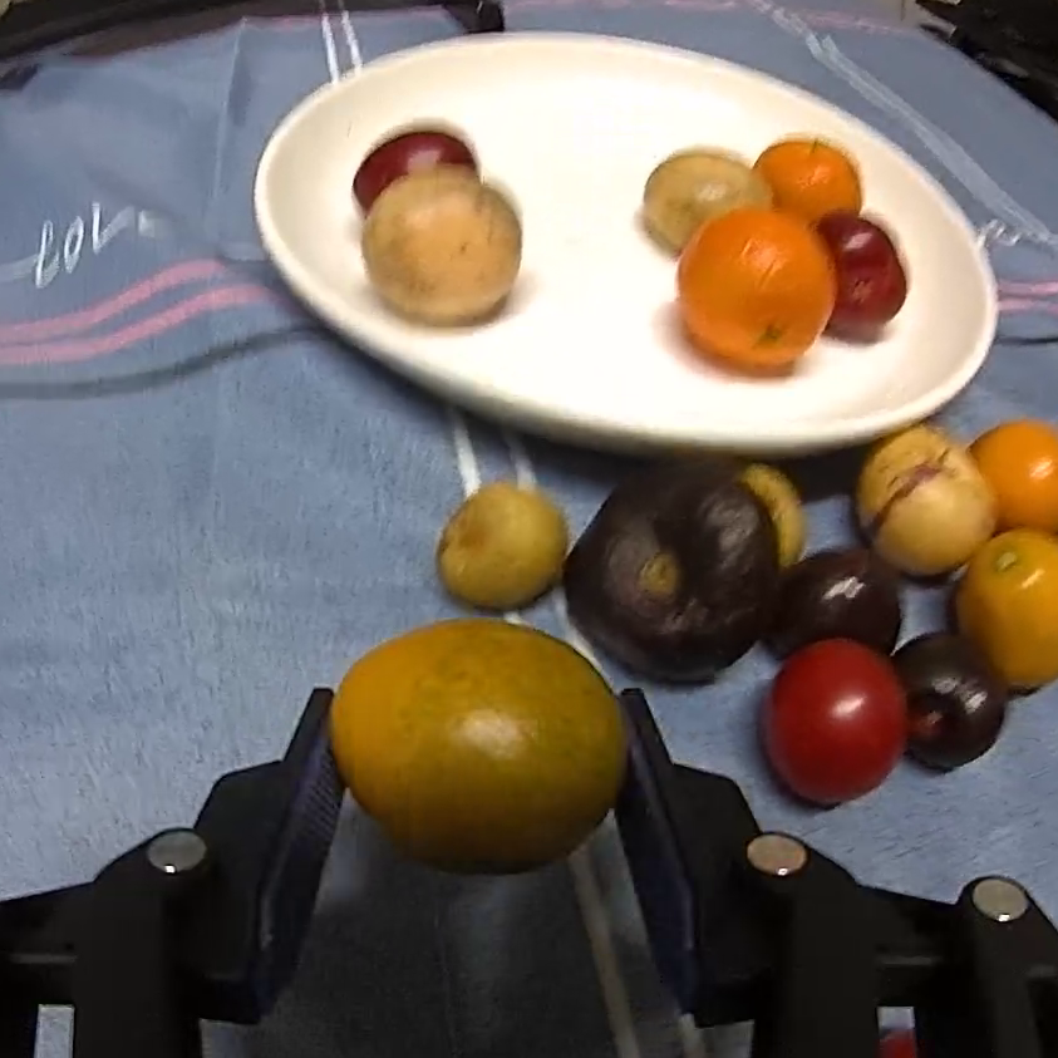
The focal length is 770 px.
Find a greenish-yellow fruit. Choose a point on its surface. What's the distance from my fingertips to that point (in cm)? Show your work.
Where the fingertips would meet: at (470, 710), depth ≈ 13.1 cm
Greenish-yellow fruit: at (476, 742), depth ≈ 9.1 cm
Forward = object depth - fingertip depth = 9.1 - 13.1 = -4.0 cm
Right of the fingertips ≈ 0.1 cm
Down from the fingertips ≈ -0.6 cm
Distance = √(forward² + right² + down²) = √((-4.0)² + 0.1² + (-0.6)²) = 4.0 cm
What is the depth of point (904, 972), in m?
0.060
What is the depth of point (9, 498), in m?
0.183
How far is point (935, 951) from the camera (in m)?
0.061
